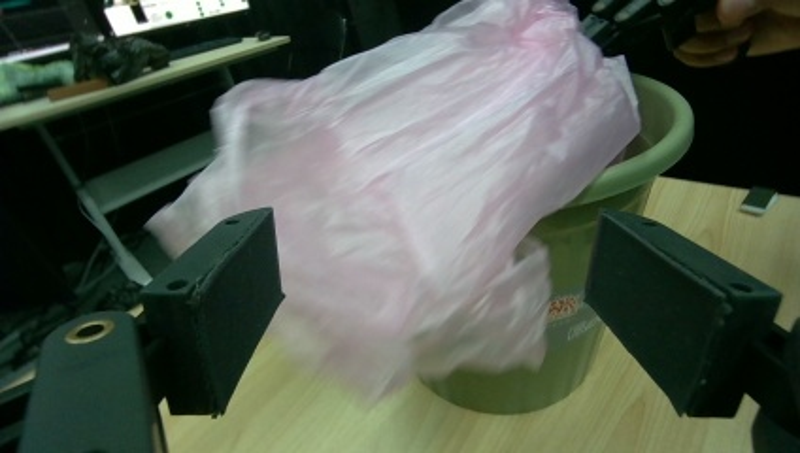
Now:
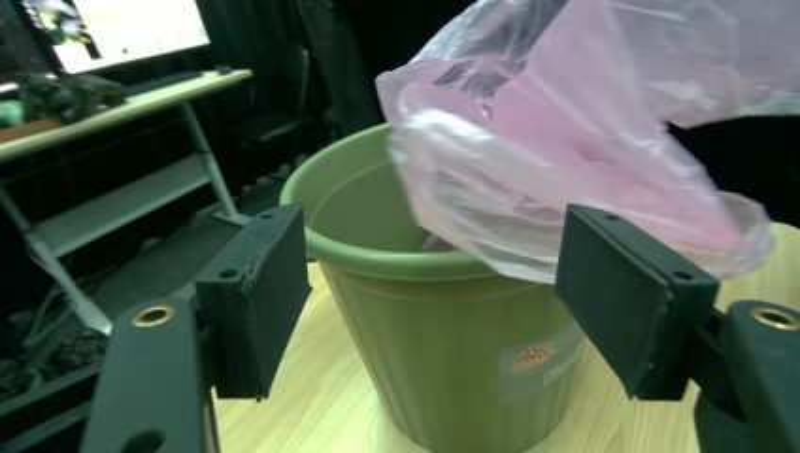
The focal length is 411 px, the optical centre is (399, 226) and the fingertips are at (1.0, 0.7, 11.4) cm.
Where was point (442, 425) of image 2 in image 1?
[462, 377]
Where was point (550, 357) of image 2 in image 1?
[575, 312]
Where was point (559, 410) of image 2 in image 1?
[581, 372]
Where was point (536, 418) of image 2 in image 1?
[557, 375]
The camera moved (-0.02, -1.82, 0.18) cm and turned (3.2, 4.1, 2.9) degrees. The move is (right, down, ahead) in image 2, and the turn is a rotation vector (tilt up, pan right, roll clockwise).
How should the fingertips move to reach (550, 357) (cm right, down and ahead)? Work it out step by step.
In image 1: (575, 312)
Lens distortion: small
Without the rotation = (575, 312) rotated by (-3.2, -4.1, -2.9) degrees = (548, 325)
Shift in y = 325 - 357 = -32 px
Pixels from centre = 325 - 226 = 99 px
Depth = (focal length × move down - pixels from centre × move ahead) / shift = (411 × (-1.82) - 99 × 0.18) / (-32) = (-748.02 - 17.82) / (-32) = -765.84 / (-32) = 23.9 cm
Right of the camera = (x - centre x) × depth / focal length = (550 - 399) × 23.9 / 411 = 8.8 cm
Down from the camera = (y - centre y) × depth / focal length = (357 - 226) × 23.9 / 411 = 7.6 cm
Offset = (right, down, depth) - fingertips = (8.8, 7.6, 23.9) - (1.0, 0.7, 11.4) = (7.8, 6.9, 12.5) cm
Is that point where the fingertips would close? no
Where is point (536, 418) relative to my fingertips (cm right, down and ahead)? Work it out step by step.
In image 1: (557, 375)
Lens distortion: small
Without the rotation = (557, 375) rotated by (-3.2, -4.1, -2.9) degrees = (535, 390)
Shift in y = 390 - 418 = -28 px
Pixels from centre = 390 - 226 = 164 px
Depth = (focal length × move down - pixels from centre × move ahead) / shift = (411 × (-1.82) - 164 × 0.18) / (-28) = (-748.02 - 29.52) / (-28) = -777.54 / (-28) = 27.8 cm
Right of the camera = (x - centre x) × depth / focal length = (536 - 399) × 27.8 / 411 = 9.3 cm
Down from the camera = (y - centre y) × depth / focal length = (418 - 226) × 27.8 / 411 = 13.0 cm
Offset = (right, down, depth) - fingertips = (9.3, 13.0, 27.8) - (1.0, 0.7, 11.4) = (8.3, 12.3, 16.4) cm
Is that point where the fingertips would close? no
